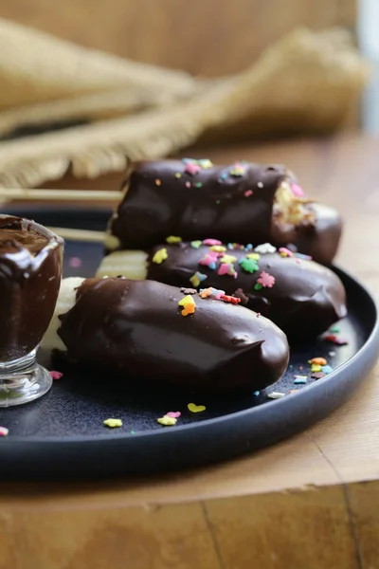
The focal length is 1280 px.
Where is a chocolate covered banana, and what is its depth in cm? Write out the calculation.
Pixel: (245, 279)
Edge pixels: (107, 256), (344, 302)
Size in pixels = √((344 − 107)² + (302 − 256)²) = 241 px
Physical size ≈ 9.7 cm
Distance from the camera = focal length × physical size / size in pixels = 1280 × 9.7 / 241 = 51.5 cm
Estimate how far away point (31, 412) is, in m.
0.46
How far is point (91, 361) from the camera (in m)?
0.48
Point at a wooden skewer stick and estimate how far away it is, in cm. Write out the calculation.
Pixel: (80, 234)
Edge pixels: (47, 228), (104, 238)
Size in pixels = √((104 − 47)² + (238 − 228)²) = 58 px
Physical size ≈ 2.8 cm
Distance from the camera = focal length × physical size / size in pixels = 1280 × 2.8 / 58 = 61.8 cm
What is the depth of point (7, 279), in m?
0.45
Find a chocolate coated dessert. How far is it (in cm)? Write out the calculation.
Pixel: (170, 337)
Edge pixels: (60, 316), (287, 359)
Size in pixels = √((287 − 60)² + (359 − 316)²) = 231 px
Physical size ≈ 8.5 cm
Distance from the camera = focal length × physical size / size in pixels = 1280 × 8.5 / 231 = 47.1 cm
